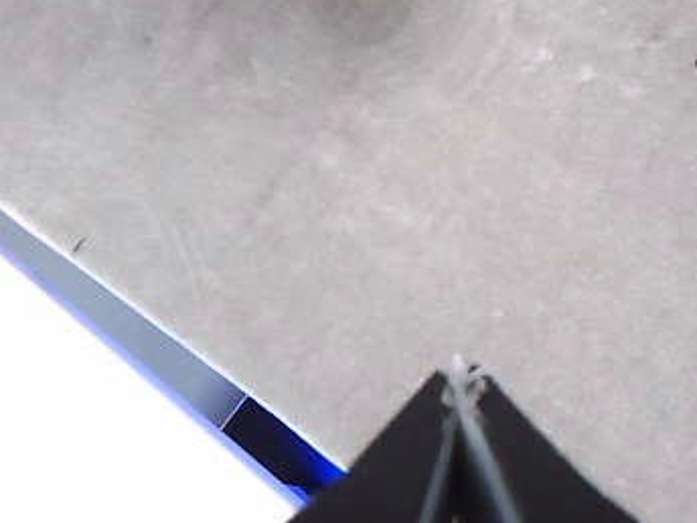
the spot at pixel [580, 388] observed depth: 16 in
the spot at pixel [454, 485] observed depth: 5 in
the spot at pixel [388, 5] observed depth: 19 in
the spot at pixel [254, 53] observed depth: 19 in
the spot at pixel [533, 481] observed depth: 4 in
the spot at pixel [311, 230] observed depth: 18 in
